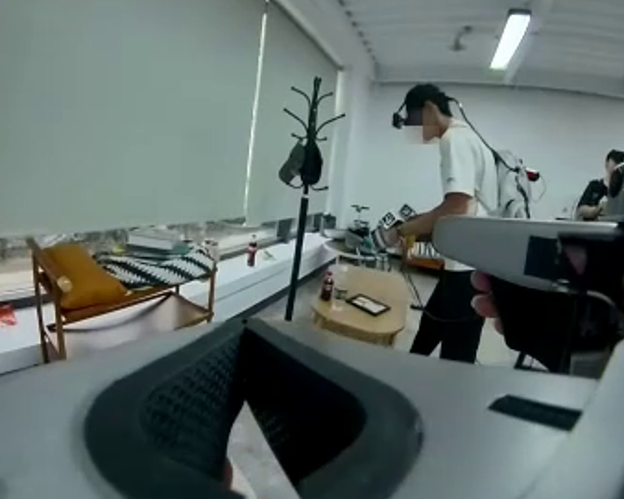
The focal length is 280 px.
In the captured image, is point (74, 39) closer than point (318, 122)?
Yes

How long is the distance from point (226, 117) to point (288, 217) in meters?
1.295

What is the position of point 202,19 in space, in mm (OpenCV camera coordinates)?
(-571, -1311, 1157)

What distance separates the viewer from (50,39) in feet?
1.803

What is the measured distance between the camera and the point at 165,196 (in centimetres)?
133.3

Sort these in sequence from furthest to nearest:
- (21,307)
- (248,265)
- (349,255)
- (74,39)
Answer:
(349,255) → (248,265) → (21,307) → (74,39)

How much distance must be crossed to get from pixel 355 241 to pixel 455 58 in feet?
9.151

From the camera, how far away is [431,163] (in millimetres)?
3730

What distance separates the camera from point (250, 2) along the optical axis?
145.1cm

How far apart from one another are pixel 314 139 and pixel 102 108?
122.7 centimetres

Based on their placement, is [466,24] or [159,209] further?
[466,24]

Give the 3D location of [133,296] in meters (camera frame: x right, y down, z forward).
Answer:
(-0.556, 0.174, 0.783)

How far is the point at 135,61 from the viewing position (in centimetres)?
91.5

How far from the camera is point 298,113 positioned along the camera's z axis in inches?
93.71

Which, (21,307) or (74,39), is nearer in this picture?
(74,39)

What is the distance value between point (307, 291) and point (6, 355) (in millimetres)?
2335

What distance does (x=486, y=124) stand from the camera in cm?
338.0

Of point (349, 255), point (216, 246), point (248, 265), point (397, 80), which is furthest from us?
point (397, 80)

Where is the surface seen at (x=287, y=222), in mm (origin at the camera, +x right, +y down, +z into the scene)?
(-243, -263, 2783)

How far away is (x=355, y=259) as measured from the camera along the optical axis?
2.736m

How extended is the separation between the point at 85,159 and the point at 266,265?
58.60 inches

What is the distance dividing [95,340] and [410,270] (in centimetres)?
363.2

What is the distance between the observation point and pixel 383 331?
135.2 centimetres
